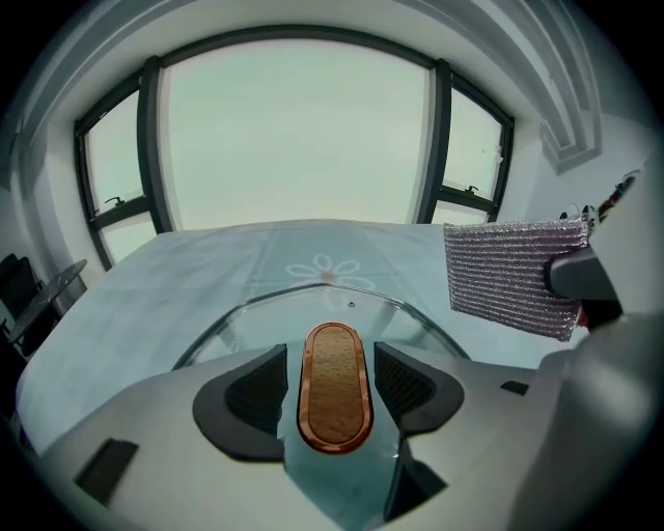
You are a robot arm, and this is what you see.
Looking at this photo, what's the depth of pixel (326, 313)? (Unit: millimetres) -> 201 mm
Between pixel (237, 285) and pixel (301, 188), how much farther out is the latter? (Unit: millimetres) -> 549 mm
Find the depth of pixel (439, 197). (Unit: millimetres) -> 851 mm
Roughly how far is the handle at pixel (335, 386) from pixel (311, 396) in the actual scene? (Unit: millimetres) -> 13 mm
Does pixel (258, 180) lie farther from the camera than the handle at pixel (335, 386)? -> yep
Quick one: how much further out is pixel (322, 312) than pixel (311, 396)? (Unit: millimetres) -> 139 mm
